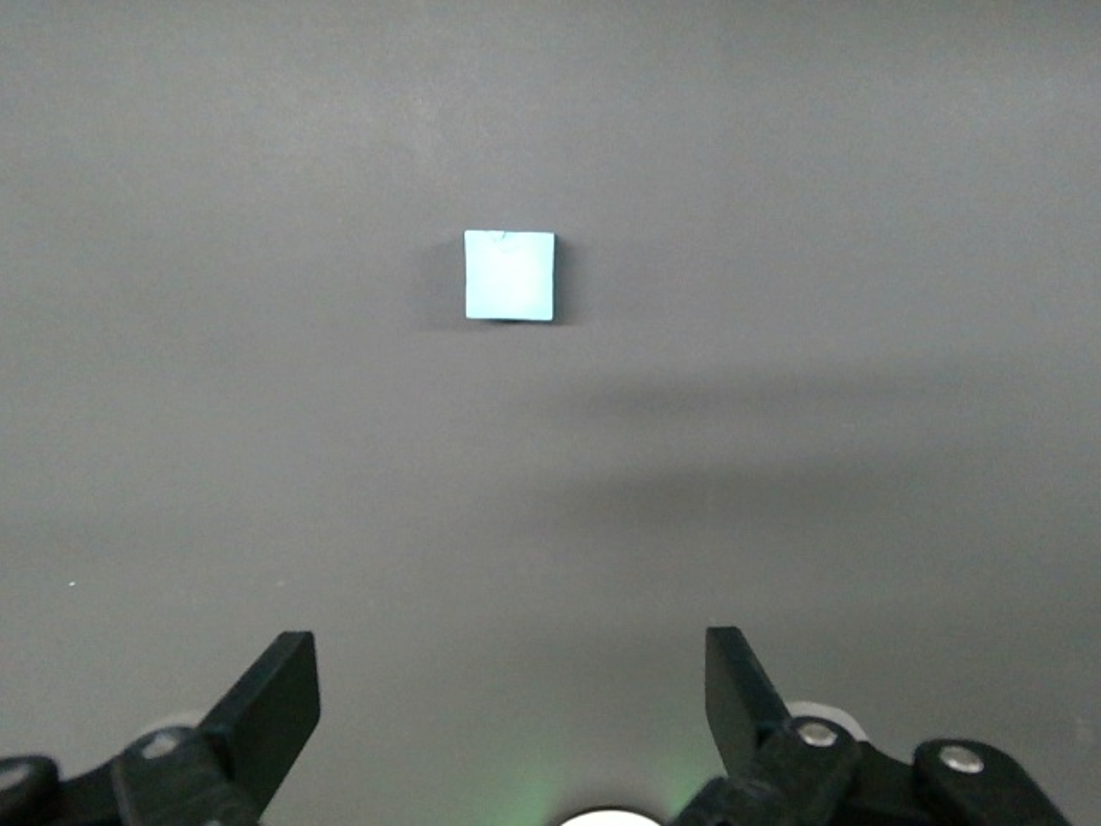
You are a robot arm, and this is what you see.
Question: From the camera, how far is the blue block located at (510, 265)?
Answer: 466mm

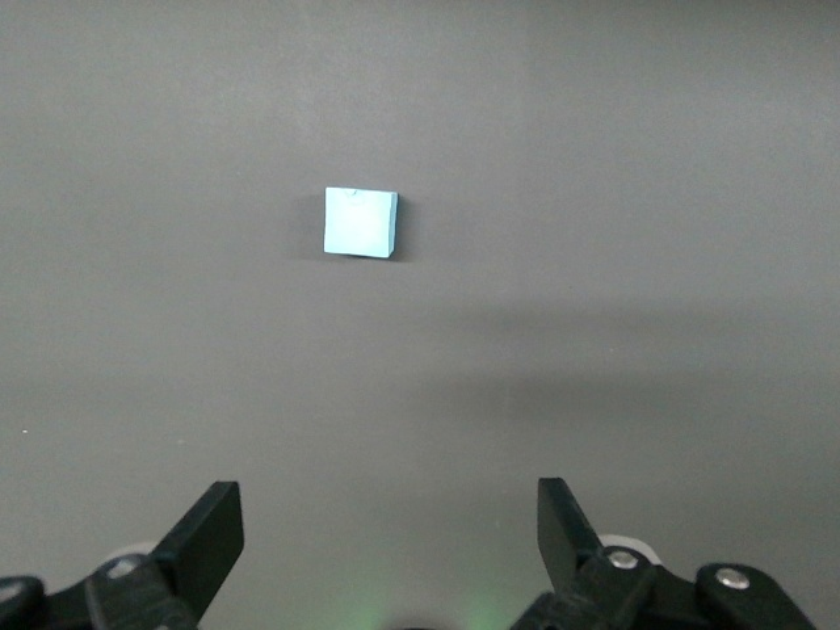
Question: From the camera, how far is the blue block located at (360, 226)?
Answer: 478mm

